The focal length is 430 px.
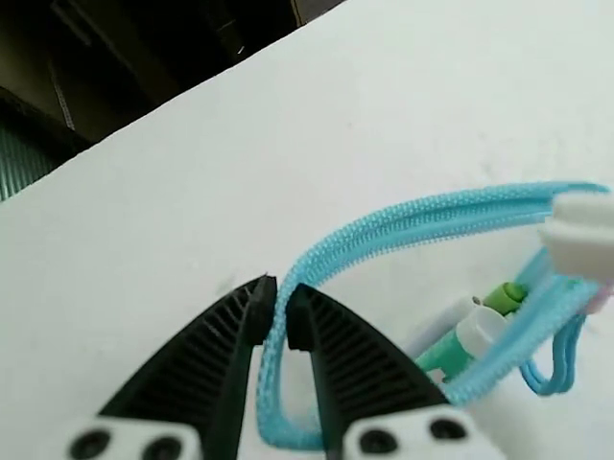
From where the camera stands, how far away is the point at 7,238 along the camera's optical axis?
459 mm

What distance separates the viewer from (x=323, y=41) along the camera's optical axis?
44.3 centimetres

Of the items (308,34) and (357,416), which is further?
(308,34)

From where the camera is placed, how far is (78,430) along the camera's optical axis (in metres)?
0.075

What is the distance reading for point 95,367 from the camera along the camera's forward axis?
372mm

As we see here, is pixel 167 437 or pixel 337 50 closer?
pixel 167 437

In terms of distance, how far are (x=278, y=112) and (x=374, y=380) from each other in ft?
1.199

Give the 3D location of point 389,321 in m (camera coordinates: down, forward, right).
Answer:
(0.068, 0.318, 0.060)

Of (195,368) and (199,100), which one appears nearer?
(195,368)

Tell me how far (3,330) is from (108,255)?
0.410 ft

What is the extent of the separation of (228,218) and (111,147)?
0.575ft

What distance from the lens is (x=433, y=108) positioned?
14.91 inches

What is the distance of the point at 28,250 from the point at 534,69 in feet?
1.662

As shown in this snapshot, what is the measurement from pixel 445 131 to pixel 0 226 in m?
0.465

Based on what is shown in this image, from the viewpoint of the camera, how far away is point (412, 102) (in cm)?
38.7

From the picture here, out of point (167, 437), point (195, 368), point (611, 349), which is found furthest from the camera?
point (611, 349)

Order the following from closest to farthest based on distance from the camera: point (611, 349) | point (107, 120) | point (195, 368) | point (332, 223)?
point (195, 368) < point (611, 349) < point (332, 223) < point (107, 120)

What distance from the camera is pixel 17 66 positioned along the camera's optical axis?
1243 mm

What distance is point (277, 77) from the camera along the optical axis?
1.449 feet

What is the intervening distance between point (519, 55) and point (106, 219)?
0.411 m

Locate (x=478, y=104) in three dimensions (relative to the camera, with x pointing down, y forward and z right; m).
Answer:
(-0.105, 0.368, 0.145)

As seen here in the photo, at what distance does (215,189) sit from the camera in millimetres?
408

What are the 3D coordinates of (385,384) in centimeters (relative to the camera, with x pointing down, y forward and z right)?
(3.2, 9.0, 1.6)
